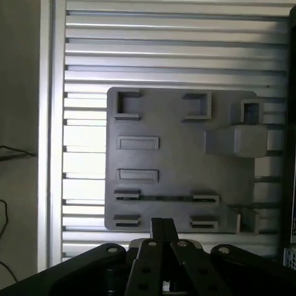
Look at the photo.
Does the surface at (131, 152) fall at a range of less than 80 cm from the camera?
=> Yes.
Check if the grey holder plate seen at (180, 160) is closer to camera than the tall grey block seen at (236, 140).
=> No.
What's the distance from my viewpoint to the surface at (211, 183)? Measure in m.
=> About 0.353 m.
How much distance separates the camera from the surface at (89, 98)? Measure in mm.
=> About 356 mm.
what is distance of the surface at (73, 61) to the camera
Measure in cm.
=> About 35.6 cm.
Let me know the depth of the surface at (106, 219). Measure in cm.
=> About 35.1 cm.
